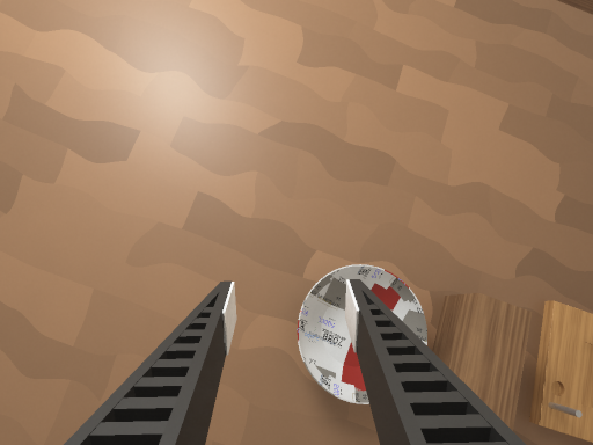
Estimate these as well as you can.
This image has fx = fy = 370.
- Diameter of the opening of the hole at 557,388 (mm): 14mm
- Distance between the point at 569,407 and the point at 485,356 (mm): 138mm
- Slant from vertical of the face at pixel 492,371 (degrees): 90°
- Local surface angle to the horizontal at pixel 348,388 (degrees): 49°
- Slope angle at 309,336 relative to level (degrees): 44°
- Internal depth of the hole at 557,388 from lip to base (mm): 5mm
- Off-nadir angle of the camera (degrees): 15°
